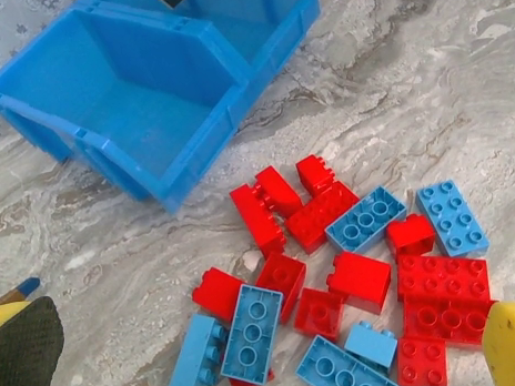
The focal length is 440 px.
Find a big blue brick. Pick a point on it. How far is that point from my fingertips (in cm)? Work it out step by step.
Where the fingertips would meet: at (266, 327), depth ≈ 9.3 cm
Big blue brick: at (461, 235), depth ≈ 33.9 cm
Forward = object depth - fingertip depth = 33.9 - 9.3 = 24.6 cm
Right of the fingertips ≈ 15.6 cm
Down from the fingertips ≈ 2.1 cm
Total distance = √(forward² + right² + down²) = √(24.6² + 15.6² + 2.1²) = 29.2 cm
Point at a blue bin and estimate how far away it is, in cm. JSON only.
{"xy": [135, 85], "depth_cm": 56.5}
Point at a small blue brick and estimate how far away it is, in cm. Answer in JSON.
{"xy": [327, 368], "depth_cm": 31.2}
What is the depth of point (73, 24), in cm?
50.6
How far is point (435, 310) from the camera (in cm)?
31.6
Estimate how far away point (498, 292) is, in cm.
32.6
